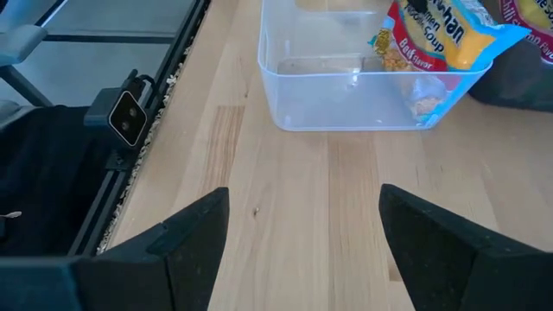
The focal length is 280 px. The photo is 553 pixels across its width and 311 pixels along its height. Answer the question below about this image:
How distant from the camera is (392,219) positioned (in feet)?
0.313

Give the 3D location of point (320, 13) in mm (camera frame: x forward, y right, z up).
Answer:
(398, 62, 202)

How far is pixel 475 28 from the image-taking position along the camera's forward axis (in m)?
0.217

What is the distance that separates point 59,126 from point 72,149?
2.42 inches

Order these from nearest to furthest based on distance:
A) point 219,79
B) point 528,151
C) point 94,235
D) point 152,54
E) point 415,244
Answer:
point 415,244 → point 94,235 → point 528,151 → point 219,79 → point 152,54

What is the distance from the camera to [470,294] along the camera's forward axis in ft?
0.205

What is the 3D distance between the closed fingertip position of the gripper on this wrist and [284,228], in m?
0.141

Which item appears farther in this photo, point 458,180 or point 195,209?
point 458,180

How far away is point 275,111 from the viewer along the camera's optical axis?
0.892 feet

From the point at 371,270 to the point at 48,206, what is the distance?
0.438 meters

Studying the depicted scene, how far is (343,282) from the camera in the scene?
217 millimetres

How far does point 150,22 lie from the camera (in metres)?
1.886

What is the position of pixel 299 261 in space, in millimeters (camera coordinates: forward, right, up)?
(227, 19, -86)

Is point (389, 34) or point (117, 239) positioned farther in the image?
point (389, 34)

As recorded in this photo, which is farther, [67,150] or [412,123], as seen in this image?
[67,150]

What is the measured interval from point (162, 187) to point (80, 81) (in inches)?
67.92

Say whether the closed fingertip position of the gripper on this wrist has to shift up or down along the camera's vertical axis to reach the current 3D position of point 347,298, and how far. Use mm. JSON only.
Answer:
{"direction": "down", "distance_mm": 90}

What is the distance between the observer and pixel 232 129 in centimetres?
30.7

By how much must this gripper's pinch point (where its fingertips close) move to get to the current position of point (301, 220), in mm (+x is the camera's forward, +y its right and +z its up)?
(137, 11, -39)

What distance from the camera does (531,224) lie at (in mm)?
235

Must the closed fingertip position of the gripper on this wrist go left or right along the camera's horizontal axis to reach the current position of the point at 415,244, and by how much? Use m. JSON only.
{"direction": "right", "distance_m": 0.031}

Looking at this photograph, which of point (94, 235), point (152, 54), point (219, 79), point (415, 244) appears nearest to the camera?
point (415, 244)

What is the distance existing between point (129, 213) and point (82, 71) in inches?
70.79

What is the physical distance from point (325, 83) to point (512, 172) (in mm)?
199

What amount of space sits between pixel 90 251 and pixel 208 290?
8.30 inches

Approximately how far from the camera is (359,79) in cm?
23.8

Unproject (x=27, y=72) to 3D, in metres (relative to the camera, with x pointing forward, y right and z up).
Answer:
(1.666, -1.495, 0.492)
